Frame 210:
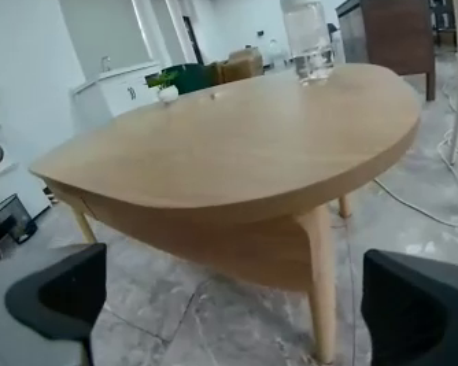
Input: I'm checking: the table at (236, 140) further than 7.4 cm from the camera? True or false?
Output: true
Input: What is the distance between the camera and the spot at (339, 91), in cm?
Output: 20.4
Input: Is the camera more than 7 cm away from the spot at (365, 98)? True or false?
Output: true
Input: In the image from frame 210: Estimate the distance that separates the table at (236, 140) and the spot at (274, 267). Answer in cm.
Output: 10.8
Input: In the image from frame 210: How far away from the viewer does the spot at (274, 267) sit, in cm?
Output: 16.2
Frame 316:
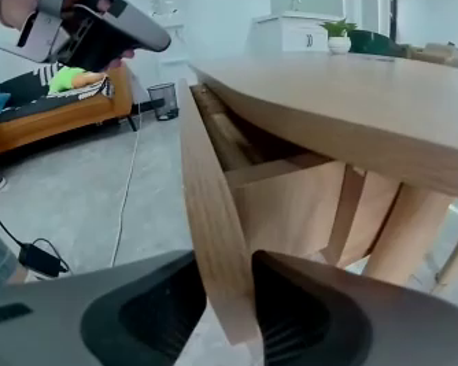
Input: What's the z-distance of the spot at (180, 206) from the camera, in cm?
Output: 72.3
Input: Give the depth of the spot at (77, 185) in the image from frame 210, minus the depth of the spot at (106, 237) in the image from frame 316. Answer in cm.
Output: -42.5
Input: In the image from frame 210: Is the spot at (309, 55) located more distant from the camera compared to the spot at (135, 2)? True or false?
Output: false
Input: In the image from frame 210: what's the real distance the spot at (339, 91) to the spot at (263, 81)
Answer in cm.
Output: 23.9
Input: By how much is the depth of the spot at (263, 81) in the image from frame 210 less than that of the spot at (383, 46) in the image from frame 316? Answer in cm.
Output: 143.0
